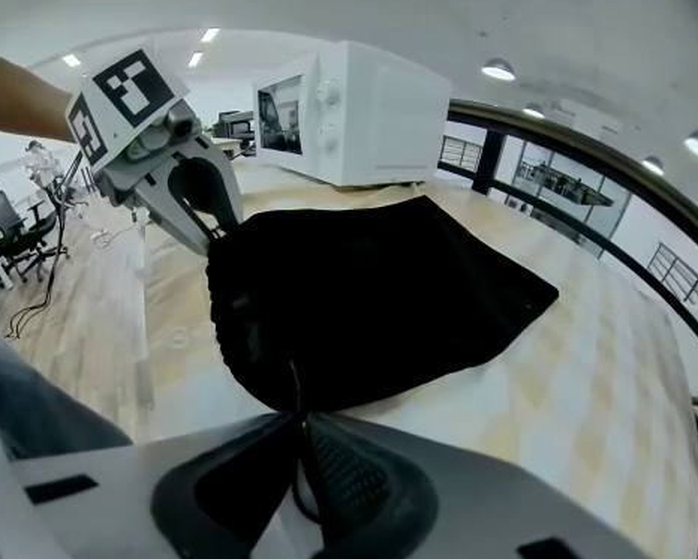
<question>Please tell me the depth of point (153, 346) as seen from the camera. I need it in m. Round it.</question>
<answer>Close to 0.11 meters.</answer>
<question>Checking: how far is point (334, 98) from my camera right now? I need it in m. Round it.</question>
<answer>Its depth is about 0.32 meters.</answer>
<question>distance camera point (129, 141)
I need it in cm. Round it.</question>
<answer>11 centimeters or so.</answer>
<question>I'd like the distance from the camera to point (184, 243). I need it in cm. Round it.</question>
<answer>The camera is 18 centimeters from point (184, 243).</answer>
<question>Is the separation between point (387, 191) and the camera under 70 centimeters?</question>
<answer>Yes.</answer>
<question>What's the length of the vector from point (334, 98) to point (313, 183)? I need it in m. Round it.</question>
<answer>Roughly 0.17 meters in a straight line.</answer>
